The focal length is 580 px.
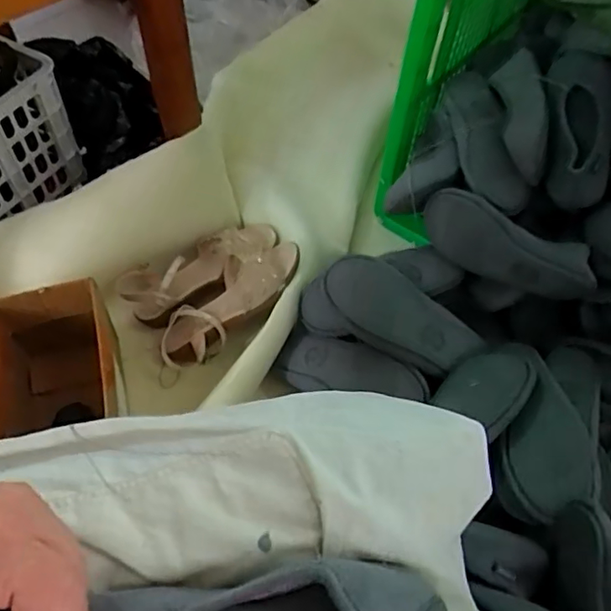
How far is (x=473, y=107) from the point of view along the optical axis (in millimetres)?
830

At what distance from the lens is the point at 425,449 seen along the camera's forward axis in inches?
13.89

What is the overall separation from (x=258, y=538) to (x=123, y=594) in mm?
72

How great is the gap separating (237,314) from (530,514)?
17.71 inches

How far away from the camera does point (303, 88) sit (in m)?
1.163

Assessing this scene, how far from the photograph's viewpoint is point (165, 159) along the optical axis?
2.657ft

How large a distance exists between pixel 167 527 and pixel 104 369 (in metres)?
0.431

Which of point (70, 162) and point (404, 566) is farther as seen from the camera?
point (70, 162)

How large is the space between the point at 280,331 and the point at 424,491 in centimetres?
53.4

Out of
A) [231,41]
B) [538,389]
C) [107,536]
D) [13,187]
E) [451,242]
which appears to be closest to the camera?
[107,536]

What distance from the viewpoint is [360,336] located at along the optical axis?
781 mm

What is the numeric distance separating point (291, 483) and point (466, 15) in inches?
29.22

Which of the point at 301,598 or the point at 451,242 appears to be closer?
the point at 301,598

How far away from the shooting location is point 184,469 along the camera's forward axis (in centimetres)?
33.0

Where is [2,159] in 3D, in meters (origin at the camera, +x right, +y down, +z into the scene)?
(-0.430, -0.208, 0.823)

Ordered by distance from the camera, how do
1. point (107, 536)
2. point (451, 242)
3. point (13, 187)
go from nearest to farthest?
1. point (107, 536)
2. point (451, 242)
3. point (13, 187)

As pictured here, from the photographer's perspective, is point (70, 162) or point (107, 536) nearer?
point (107, 536)

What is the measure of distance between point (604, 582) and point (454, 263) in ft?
1.359

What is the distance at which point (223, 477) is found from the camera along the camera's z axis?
1.068 feet

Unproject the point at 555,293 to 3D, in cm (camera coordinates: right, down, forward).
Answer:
(32.3, -1.6, 74.8)

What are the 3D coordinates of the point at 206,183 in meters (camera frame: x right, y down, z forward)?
(-0.149, -0.183, 0.866)

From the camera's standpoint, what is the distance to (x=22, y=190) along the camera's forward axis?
2.887 ft

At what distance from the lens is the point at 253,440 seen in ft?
1.086
